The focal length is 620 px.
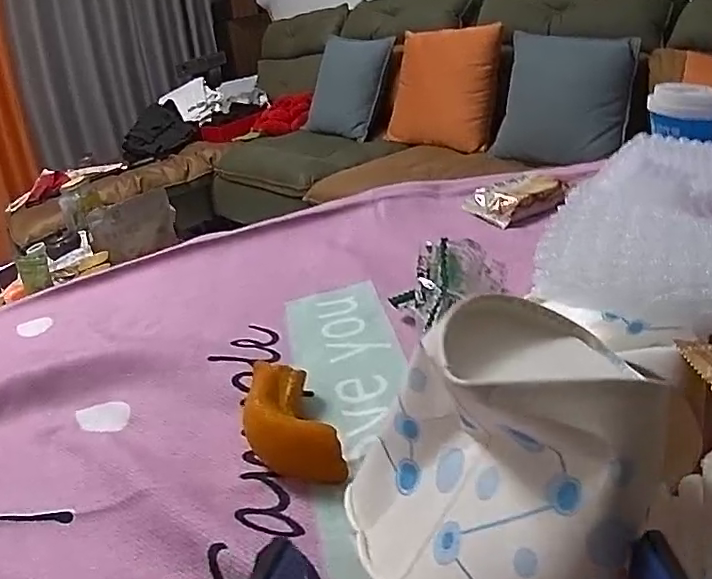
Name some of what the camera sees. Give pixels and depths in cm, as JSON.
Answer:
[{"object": "pink tablecloth", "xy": [61, 541], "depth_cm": 18.3}, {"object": "snack wrapper", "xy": [516, 201], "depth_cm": 36.4}, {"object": "blue cup", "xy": [686, 116], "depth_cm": 35.3}, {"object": "orange peel", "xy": [291, 431], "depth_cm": 19.1}]

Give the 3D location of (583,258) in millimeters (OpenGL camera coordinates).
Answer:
(64, 10, -168)

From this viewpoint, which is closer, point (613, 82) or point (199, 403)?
point (199, 403)

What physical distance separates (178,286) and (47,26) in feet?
11.553

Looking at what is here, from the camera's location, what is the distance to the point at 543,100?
153.6cm

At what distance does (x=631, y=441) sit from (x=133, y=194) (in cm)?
235.6

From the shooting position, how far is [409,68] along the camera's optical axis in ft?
6.489

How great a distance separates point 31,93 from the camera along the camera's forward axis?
10.091ft

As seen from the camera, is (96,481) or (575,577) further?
(96,481)

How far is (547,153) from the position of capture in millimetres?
1533

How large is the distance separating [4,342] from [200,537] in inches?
9.99

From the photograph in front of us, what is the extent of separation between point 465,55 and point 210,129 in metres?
1.301

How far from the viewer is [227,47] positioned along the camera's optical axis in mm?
3424

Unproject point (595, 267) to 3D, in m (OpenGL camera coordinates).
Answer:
(0.067, 0.007, -0.164)

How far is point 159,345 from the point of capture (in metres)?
0.298

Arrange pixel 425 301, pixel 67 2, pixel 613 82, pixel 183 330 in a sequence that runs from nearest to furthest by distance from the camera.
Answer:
pixel 425 301 < pixel 183 330 < pixel 613 82 < pixel 67 2

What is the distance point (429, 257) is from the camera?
0.247 m

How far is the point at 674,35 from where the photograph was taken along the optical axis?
1373 millimetres
